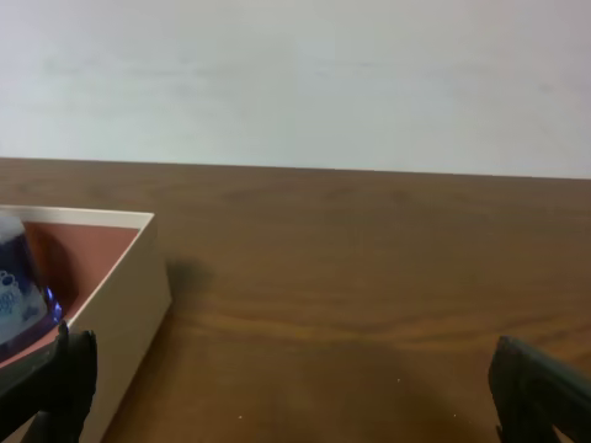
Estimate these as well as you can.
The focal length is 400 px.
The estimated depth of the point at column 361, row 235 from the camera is 18 inches.
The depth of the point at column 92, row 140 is 25 inches.
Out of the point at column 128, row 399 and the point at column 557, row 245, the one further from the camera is the point at column 557, row 245.
